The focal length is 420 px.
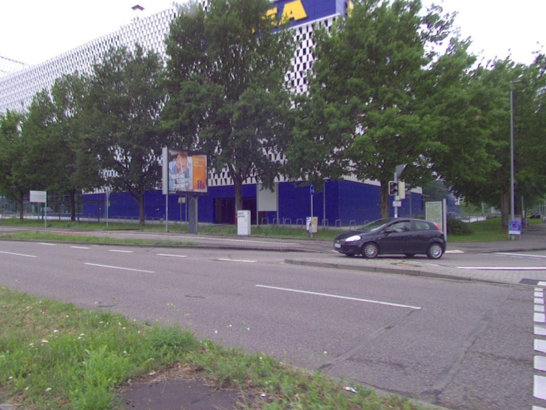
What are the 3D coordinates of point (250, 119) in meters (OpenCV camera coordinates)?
(-1.58, -5.50, 27.67)

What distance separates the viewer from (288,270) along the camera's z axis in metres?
10.3

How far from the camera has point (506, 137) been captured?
32.3m

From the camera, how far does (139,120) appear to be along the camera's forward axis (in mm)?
40360

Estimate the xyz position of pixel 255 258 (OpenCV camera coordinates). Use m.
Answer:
(-0.61, 1.69, 13.63)

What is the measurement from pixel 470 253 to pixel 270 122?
47.5 feet

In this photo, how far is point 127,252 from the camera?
628 inches

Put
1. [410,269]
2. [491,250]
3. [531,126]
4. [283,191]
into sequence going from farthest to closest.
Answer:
[283,191] > [531,126] > [491,250] > [410,269]

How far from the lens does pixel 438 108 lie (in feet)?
77.5

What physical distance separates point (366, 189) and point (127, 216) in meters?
32.9

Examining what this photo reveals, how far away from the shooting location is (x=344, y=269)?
10.7 metres

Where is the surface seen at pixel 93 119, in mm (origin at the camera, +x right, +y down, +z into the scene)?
(-16176, -7474, 35832)

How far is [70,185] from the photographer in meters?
42.5

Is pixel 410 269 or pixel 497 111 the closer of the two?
pixel 410 269

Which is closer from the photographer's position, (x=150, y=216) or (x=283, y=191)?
(x=283, y=191)

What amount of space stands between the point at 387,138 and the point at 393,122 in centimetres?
98

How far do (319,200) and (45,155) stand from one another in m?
33.9

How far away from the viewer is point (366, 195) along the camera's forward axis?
1999 inches

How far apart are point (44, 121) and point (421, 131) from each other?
125ft

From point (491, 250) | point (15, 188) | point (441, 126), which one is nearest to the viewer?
point (491, 250)

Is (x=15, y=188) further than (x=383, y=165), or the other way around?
(x=15, y=188)

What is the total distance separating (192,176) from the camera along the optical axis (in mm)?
26865

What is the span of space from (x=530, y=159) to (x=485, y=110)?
954 centimetres
